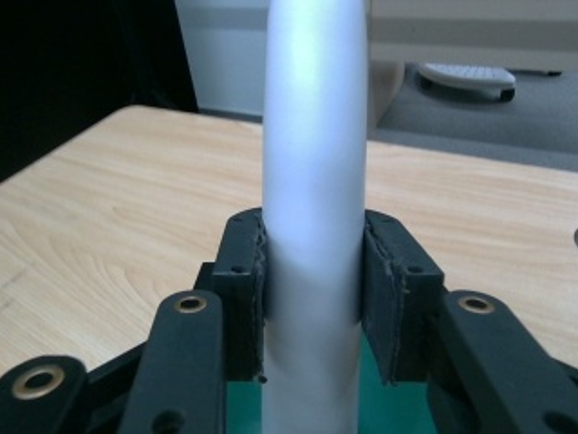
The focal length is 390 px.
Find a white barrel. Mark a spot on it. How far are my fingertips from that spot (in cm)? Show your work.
Where the fingertips would meet: at (308, 239), depth ≈ 11.2 cm
White barrel: at (316, 80), depth ≈ 8.4 cm
Forward = object depth - fingertip depth = 8.4 - 11.2 = -2.8 cm
Right of the fingertips ≈ 0.0 cm
Down from the fingertips ≈ -3.6 cm
Total distance = √(forward² + right² + down²) = √((-2.8)² + 0.0² + (-3.6)²) = 4.6 cm
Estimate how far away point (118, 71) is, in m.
1.243
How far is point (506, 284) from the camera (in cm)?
25.5
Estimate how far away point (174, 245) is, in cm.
31.9
